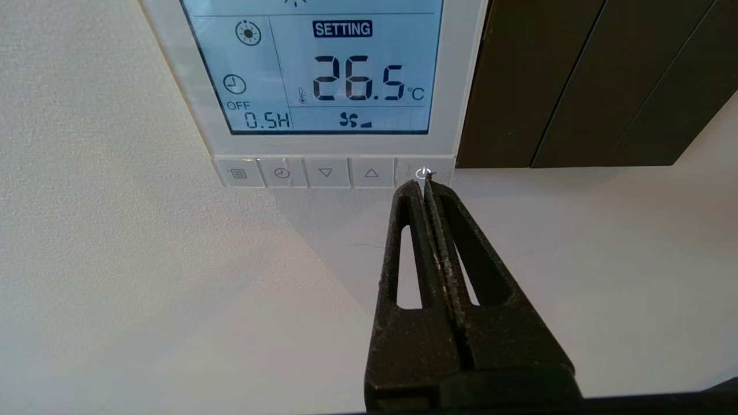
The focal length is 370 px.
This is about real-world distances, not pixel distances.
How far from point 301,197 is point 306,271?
0.214 feet

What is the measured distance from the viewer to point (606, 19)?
9.8cm

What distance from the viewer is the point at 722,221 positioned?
0.632 feet

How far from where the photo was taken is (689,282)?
9.34 inches

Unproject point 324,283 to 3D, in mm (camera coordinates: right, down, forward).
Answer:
(-29, 46, 232)

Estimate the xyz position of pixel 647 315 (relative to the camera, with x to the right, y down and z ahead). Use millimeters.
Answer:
(205, 78, 272)

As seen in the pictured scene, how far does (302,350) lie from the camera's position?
0.312m

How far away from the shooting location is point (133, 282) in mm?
232

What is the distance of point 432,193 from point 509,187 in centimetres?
6.9

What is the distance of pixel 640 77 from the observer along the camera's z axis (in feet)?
0.367

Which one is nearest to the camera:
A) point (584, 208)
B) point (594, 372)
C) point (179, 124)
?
point (179, 124)

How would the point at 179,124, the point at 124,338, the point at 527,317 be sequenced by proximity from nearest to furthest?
the point at 527,317 → the point at 179,124 → the point at 124,338

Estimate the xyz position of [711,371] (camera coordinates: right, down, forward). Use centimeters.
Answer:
(33.4, 15.7, 36.0)

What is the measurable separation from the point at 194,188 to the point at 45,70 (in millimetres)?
65

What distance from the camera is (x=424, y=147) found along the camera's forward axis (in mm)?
125

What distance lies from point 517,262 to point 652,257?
80 mm

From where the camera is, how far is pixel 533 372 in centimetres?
6.5

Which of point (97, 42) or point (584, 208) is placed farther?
point (584, 208)

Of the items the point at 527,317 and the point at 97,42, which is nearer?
the point at 527,317

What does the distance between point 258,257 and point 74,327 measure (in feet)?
0.615

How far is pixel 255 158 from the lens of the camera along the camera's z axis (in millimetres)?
131

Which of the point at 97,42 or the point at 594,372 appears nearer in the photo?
the point at 97,42

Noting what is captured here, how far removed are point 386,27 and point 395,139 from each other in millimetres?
38
